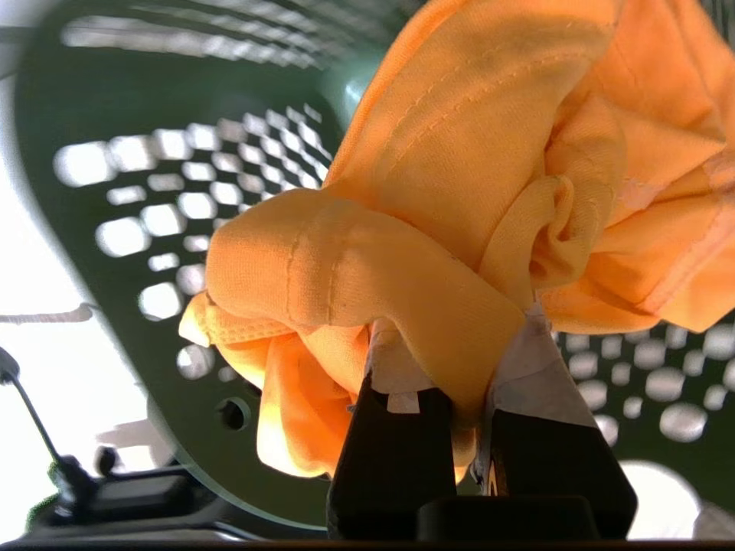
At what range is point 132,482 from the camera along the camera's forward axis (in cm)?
50.1

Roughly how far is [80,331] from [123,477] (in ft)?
0.872

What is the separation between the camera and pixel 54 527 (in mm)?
478

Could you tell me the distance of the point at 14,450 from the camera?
84.9cm

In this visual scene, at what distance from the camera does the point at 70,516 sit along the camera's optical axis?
1.581ft

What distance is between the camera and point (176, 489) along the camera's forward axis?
18.08 inches

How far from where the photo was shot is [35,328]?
72.2 cm

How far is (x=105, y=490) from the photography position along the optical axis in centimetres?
50.4

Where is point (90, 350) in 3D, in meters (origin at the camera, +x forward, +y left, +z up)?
(0.709, 0.373, -0.101)

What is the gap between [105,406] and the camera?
0.741m

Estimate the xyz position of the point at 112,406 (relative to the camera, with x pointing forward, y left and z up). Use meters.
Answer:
(0.736, 0.359, -0.185)

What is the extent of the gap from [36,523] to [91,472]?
0.197 ft
